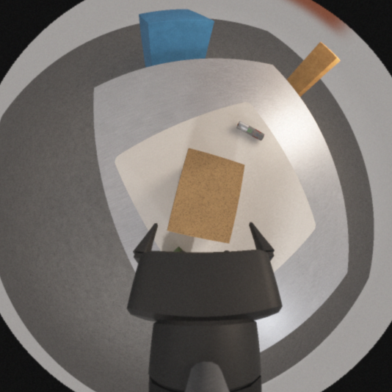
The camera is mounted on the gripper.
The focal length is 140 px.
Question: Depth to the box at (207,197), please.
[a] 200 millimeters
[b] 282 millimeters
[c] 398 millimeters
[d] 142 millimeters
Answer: [a]

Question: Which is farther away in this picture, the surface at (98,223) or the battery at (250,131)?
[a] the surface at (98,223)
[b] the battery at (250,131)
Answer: [a]

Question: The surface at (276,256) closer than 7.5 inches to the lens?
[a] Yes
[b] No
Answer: [b]

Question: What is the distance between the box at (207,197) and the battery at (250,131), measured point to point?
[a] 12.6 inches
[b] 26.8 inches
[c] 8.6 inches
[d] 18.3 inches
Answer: [c]

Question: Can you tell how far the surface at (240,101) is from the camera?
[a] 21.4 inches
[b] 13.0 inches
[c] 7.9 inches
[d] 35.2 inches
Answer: [b]

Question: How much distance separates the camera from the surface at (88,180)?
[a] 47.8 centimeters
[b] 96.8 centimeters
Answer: [b]

